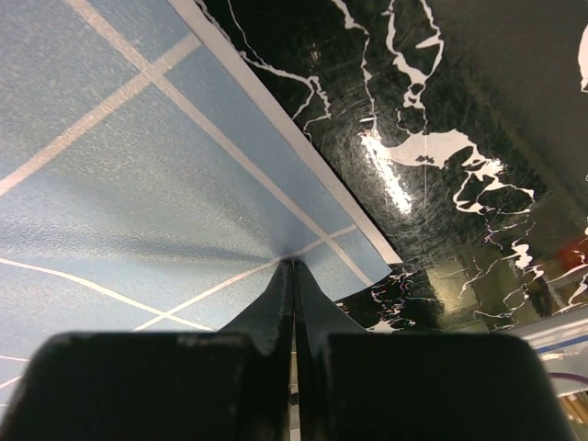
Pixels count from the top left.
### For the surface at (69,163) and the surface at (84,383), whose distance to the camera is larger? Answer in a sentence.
Comparing how far the surface at (69,163) and the surface at (84,383) are from the camera, the farther is the surface at (69,163).

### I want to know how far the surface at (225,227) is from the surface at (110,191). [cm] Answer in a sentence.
In the real scene, the surface at (225,227) and the surface at (110,191) are separated by 3.7 cm, point to point.

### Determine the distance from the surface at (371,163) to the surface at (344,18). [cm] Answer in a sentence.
Measured in 3D, the distance from the surface at (371,163) to the surface at (344,18) is 4.4 cm.

